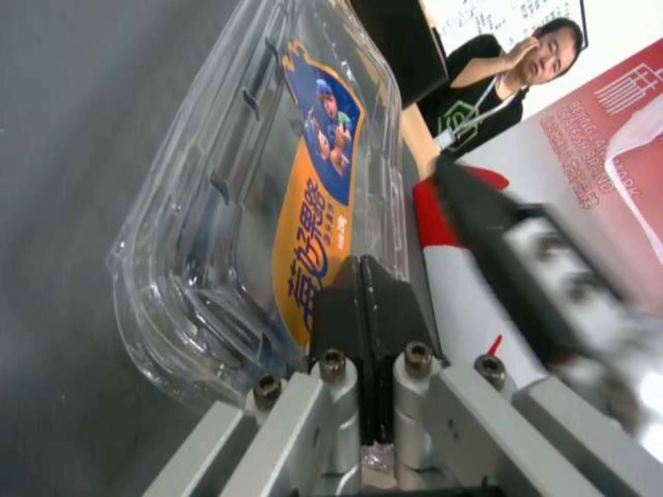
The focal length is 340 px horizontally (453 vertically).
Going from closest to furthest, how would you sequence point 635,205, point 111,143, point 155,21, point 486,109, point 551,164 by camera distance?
point 111,143
point 155,21
point 635,205
point 551,164
point 486,109

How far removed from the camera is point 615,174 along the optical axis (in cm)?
25.1

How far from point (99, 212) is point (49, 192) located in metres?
0.012

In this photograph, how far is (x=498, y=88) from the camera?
5.523 ft

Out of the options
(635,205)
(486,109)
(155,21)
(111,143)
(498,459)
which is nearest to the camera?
(498,459)

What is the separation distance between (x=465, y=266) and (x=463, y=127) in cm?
164.4

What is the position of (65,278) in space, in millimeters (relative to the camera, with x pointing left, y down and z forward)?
(65, 5, 81)

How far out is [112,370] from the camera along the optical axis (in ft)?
0.274

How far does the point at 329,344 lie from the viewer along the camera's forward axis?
0.335 feet

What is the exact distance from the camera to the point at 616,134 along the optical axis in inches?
10.33

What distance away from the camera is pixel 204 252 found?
120mm

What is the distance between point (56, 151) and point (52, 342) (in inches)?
1.52

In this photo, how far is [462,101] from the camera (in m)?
1.716

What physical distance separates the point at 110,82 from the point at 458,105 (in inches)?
72.87

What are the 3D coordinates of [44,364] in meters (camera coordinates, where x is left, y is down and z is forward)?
(0.063, 0.018, 0.073)

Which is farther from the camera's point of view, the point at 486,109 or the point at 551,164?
the point at 486,109

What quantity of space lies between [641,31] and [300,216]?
323.4cm

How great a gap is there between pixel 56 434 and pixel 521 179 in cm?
34.7

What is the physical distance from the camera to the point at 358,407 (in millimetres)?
95

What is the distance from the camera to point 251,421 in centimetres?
8.5

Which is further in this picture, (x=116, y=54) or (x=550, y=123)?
(x=550, y=123)

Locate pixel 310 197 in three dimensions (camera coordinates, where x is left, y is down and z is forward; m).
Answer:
(0.009, -0.018, 0.147)

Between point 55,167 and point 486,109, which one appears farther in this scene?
point 486,109
